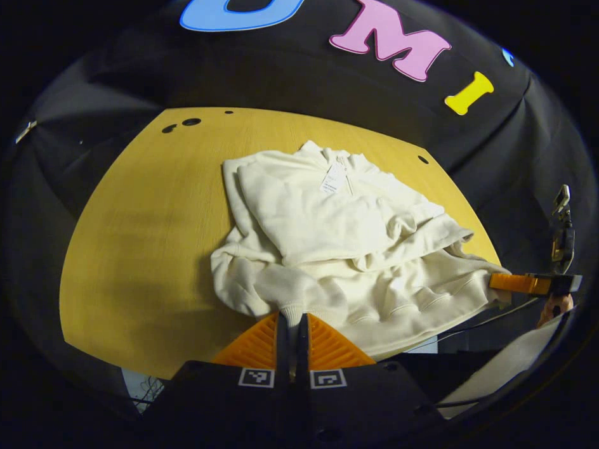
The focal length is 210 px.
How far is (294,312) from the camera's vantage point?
132mm

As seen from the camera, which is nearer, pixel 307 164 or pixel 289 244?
pixel 289 244

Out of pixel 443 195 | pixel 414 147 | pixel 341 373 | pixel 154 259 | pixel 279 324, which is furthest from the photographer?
pixel 414 147

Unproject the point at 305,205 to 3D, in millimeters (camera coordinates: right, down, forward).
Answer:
(10, -33, 318)

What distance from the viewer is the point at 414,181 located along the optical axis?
540mm

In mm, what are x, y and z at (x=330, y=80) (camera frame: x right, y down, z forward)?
(89, -461, 430)

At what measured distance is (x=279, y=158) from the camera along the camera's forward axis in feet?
1.319

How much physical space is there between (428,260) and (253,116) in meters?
0.608

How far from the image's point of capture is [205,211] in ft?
0.978

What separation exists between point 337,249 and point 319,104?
53.7cm

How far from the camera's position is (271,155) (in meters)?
0.397

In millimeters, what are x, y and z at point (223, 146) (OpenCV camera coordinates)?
(-170, -200, 406)

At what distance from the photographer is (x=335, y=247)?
0.270 metres

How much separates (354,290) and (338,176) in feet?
0.928

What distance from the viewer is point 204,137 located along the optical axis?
41.4 centimetres

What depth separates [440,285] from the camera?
25.6 cm

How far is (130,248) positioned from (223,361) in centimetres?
26.4

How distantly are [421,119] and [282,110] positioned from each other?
484 millimetres

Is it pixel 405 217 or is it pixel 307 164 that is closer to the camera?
pixel 405 217

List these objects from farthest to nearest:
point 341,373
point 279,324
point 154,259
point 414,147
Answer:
point 414,147 > point 154,259 > point 279,324 > point 341,373

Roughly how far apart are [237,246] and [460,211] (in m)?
0.694

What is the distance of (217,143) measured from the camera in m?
0.410

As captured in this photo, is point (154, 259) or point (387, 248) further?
point (387, 248)
